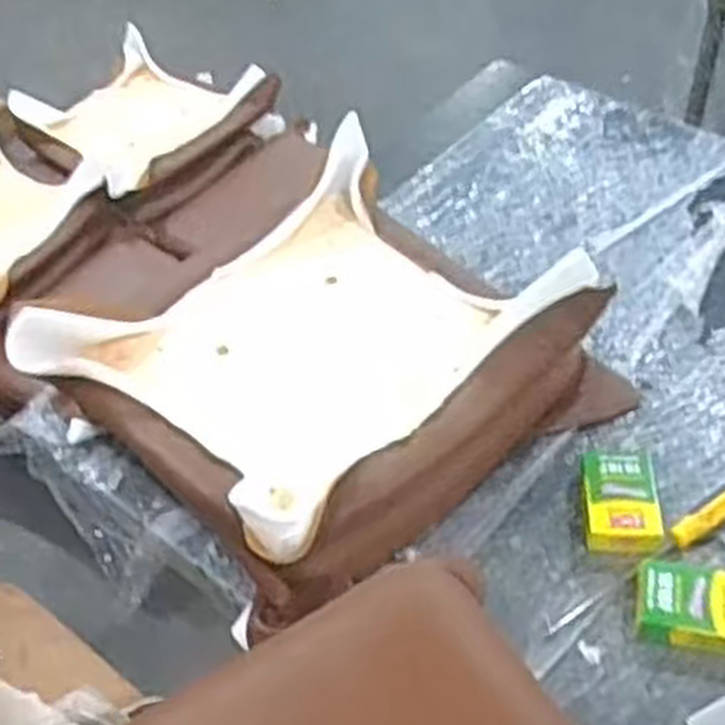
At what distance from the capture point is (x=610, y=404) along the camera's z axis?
123.0 centimetres

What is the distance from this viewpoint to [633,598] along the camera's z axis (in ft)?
3.492

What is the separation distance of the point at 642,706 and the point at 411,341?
17.75 inches

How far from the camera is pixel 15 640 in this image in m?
0.711

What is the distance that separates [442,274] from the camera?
4.097 feet

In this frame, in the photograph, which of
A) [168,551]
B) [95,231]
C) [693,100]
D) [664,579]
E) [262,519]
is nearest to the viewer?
[262,519]

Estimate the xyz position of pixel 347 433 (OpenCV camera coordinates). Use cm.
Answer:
(-1.7, 7.6, 109.0)

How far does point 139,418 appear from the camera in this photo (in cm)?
113.6

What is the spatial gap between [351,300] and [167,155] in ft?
3.867

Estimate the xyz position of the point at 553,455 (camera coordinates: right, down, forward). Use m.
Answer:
(0.222, 0.108, 1.190)

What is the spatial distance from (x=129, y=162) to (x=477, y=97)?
2.719 ft

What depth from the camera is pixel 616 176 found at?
1544mm

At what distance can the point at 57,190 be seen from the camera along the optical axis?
7.203 ft

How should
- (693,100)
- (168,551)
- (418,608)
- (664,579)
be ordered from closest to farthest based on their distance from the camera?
(418,608), (664,579), (168,551), (693,100)

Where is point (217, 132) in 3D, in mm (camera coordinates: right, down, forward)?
(-343, -542, 2373)

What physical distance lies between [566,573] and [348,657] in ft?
1.863

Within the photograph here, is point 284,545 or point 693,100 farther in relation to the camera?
point 693,100

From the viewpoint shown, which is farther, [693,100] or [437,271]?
[693,100]

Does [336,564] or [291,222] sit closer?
[336,564]

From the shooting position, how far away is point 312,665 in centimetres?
56.6

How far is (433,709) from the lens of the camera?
1.772 ft

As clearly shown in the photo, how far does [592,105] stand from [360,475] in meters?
0.928

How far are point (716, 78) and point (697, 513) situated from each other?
1557 mm
